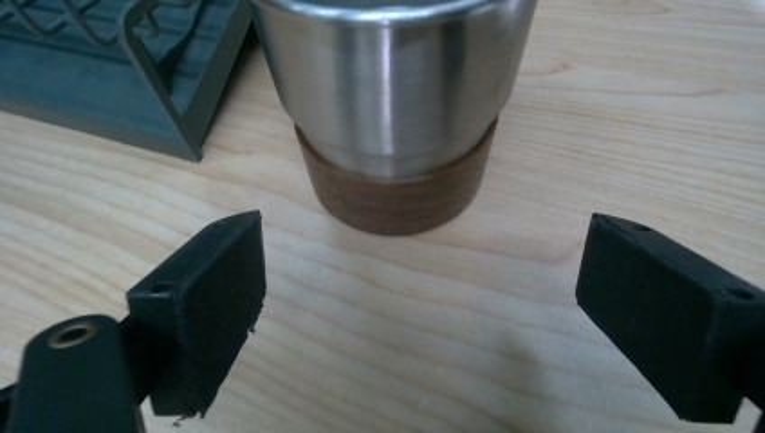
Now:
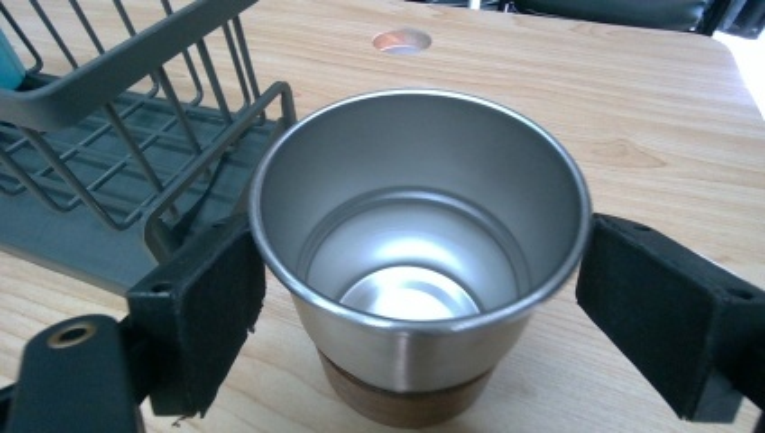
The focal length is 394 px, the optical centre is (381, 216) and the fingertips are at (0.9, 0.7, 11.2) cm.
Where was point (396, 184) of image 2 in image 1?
out of view
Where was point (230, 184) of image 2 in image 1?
[213, 24]
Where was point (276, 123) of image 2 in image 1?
out of view
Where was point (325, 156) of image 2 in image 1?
out of view
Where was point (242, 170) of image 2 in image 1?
[225, 9]
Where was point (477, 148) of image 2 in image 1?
out of view
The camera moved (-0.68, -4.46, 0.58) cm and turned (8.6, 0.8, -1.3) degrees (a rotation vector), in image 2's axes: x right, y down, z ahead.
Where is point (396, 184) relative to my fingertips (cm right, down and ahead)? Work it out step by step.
Match in image 1: out of view, so can't triangulate
Estimated depth: about 12.9 cm
Right of the camera = (x - centre x) * depth / focal length = (396 - 381) * 12.9 / 394 = 0.5 cm
Down from the camera = (y - centre y) * depth / focal length = (184 - 216) * 12.9 / 394 = -1.0 cm
Offset = (right, down, depth) - fingertips = (0.5, -1.0, 12.9) - (0.9, 0.7, 11.2) = (-0.4, -1.7, 1.7) cm
Between the fingers? no
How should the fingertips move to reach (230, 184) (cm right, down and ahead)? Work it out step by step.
Match in image 1: (213, 24)
Lens distortion: small
With the camera's turn undone = (213, 24) rotated by (-8.6, -0.8, 1.3) degrees = (220, 88)
Shift in y = 88 - 184 = -96 px
Pixels from centre = 88 - 216 = -128 px
Depth = (focal length * move down - pixels from centre * move ahead) / shift = (394 * (-4.46) - (-128) * 0.58) / (-96) = (-1757.24 - (-74.24)) / (-96) = -1683 / (-96) = 17.5 cm
Right of the camera = (x - centre x) * depth / focal length = (230 - 381) * 17.5 / 394 = -6.7 cm
Down from the camera = (y - centre y) * depth / focal length = (184 - 216) * 17.5 / 394 = -1.4 cm
Offset = (right, down, depth) - fingertips = (-6.7, -1.4, 17.5) - (0.9, 0.7, 11.2) = (-7.6, -2.1, 6.3) cm
Between the fingers? no
